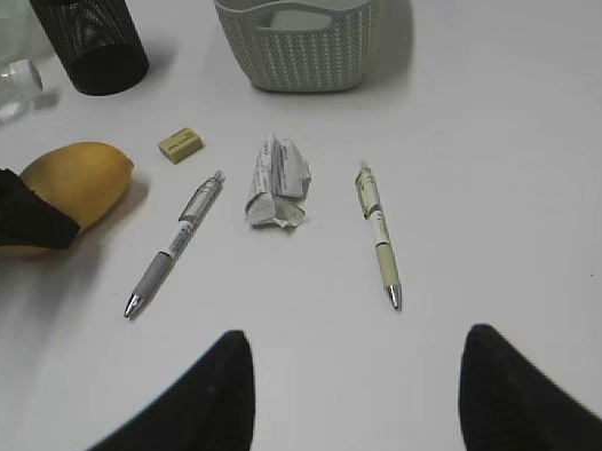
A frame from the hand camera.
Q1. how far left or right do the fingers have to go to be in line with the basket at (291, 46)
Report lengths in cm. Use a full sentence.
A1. To be in line with the basket at (291, 46), the fingertips should slide 5.0 centimetres left.

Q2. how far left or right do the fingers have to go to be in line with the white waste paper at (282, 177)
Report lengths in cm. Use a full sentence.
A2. To be in line with the white waste paper at (282, 177), the fingertips should slide 5.4 centimetres left.

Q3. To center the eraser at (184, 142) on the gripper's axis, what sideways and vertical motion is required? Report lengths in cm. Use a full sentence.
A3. Aligning the claw with the eraser at (184, 142) in the end effector's frame takes 14.4 centimetres left and 4.2 centimetres down.

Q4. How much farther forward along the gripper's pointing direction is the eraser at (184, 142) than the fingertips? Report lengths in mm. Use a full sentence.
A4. Along the tool axis, the eraser at (184, 142) sits beyond the tool tip by 392 millimetres.

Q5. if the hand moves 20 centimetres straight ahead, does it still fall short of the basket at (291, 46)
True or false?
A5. True.

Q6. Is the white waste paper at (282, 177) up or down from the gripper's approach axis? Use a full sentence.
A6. In gripper coordinates, pointing straight at the white waste paper at (282, 177) requires the gripper to move down.

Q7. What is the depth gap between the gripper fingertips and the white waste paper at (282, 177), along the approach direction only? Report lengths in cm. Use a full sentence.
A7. The along-axis distance from the fingertips to the white waste paper at (282, 177) works out to 32.9 centimetres.

